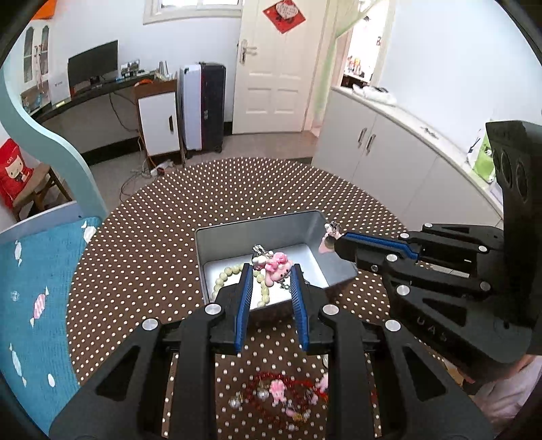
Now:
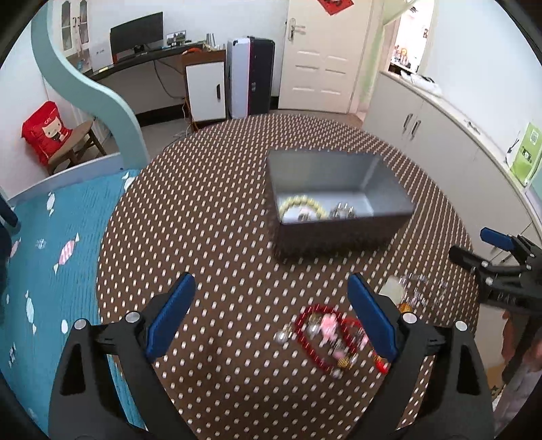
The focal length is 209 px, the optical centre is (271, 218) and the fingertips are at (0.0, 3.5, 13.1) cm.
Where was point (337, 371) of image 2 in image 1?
[293, 425]
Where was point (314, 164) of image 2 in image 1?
[249, 231]
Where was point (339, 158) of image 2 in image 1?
[276, 220]
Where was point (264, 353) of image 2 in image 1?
[223, 415]
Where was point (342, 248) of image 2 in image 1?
[285, 316]
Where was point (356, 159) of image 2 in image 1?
[296, 218]
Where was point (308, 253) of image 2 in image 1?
[251, 325]
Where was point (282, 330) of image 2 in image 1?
[234, 397]
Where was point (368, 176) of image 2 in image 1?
[310, 230]
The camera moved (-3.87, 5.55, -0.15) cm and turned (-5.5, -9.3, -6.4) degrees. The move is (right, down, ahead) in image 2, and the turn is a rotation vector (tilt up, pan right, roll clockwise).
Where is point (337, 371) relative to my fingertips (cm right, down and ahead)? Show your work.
Same point in image 1: (293, 425)
Lens distortion: too large to triangulate
Depth ≈ 14.1 cm
Right of the camera ≈ 5.9 cm
Down from the camera ≈ 13.6 cm
From the fingertips = (right, down, depth) − fingertips = (5.9, 13.6, 14.1) − (0.0, 3.5, 13.1) = (5.9, 10.1, 1.0) cm
Between the fingers? no
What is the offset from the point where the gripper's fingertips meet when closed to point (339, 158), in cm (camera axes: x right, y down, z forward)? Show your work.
Same point in image 1: (276, 220)
Lens distortion: too large to triangulate
Depth ≈ 23.0 cm
Right of the camera ≈ 8.1 cm
Down from the camera ≈ -7.1 cm
From the fingertips = (right, down, depth) − fingertips = (8.1, -7.1, 23.0) − (0.0, 3.5, 13.1) = (8.1, -10.6, 9.9) cm
Between the fingers? no
